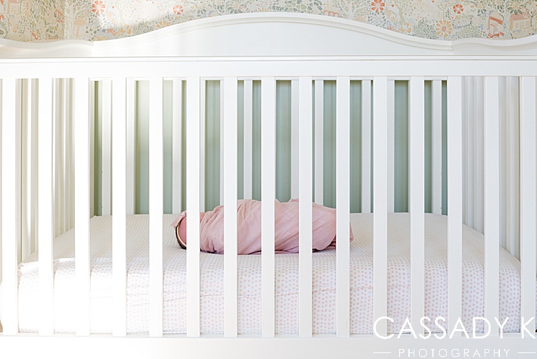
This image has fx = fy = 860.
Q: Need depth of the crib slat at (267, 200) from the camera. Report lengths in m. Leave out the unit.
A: 2.13
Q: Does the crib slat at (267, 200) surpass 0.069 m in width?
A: No
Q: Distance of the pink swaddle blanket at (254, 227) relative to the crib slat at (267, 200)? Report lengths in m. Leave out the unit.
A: 0.27
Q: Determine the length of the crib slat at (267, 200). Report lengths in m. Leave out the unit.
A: 0.64
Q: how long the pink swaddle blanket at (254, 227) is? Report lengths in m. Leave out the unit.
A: 0.50
